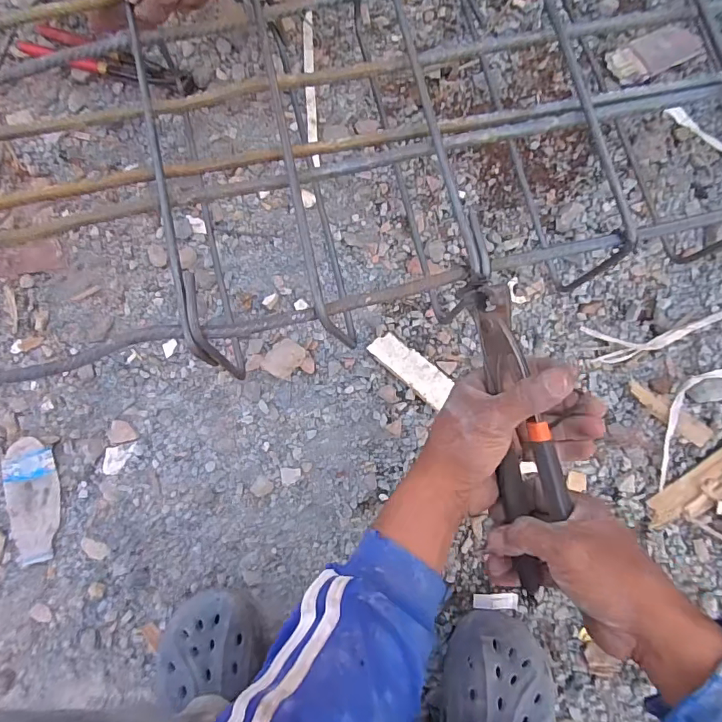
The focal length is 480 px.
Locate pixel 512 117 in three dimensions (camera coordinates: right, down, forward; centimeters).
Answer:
(11.7, -19.0, 37.4)

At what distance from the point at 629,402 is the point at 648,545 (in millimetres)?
160

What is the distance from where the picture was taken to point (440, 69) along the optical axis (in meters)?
0.61

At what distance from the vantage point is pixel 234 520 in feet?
1.76

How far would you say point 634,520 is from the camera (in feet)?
1.80

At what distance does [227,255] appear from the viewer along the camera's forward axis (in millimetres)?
583

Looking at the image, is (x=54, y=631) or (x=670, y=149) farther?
(x=670, y=149)

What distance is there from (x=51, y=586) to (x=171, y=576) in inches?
5.36

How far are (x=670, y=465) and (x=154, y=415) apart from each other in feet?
1.95

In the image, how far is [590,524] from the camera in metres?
0.31

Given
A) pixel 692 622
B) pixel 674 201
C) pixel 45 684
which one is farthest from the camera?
pixel 674 201

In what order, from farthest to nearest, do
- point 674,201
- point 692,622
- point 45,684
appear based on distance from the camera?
point 674,201 → point 45,684 → point 692,622

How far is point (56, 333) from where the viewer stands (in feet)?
1.85

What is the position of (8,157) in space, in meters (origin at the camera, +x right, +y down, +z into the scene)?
(-0.459, -0.265, 0.599)

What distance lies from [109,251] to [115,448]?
0.799 feet

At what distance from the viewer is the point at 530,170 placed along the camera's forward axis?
600 mm

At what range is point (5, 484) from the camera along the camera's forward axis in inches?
21.32

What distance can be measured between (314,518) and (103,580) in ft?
0.80

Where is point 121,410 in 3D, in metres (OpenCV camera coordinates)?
(-0.284, 0.058, 0.552)

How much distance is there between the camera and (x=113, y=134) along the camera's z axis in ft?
1.98

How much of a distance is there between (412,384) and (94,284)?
0.41 meters

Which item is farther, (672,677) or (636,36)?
(636,36)
